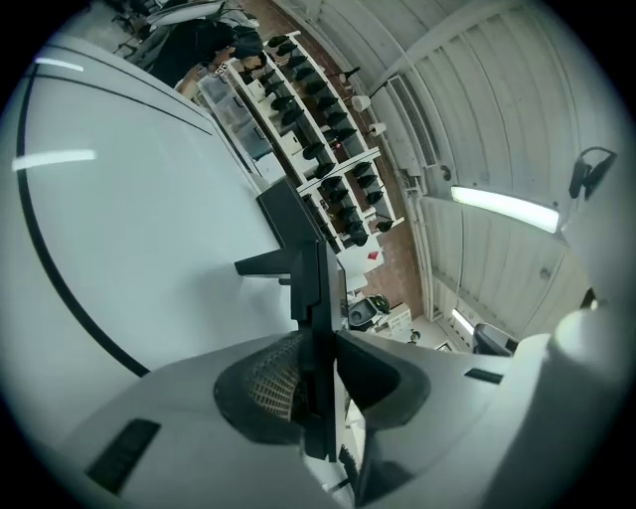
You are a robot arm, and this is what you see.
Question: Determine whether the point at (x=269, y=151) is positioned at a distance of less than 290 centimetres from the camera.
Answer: Yes

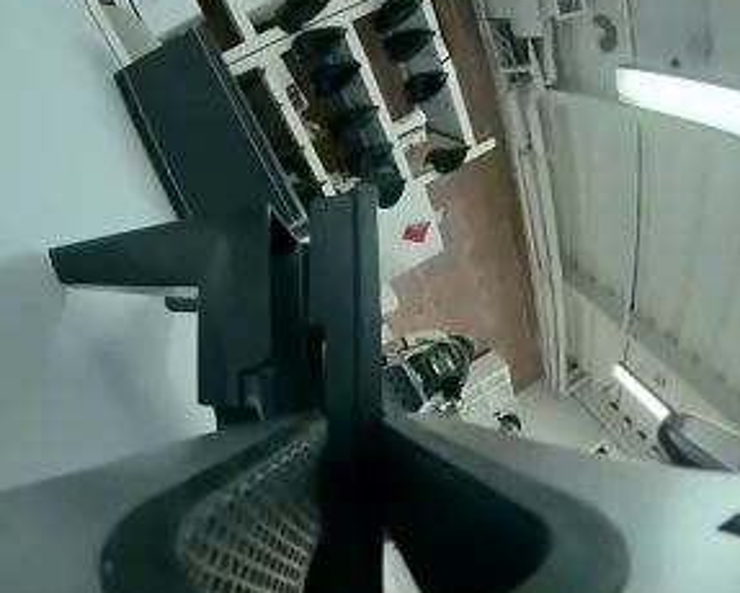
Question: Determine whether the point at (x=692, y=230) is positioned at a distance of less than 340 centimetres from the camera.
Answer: Yes

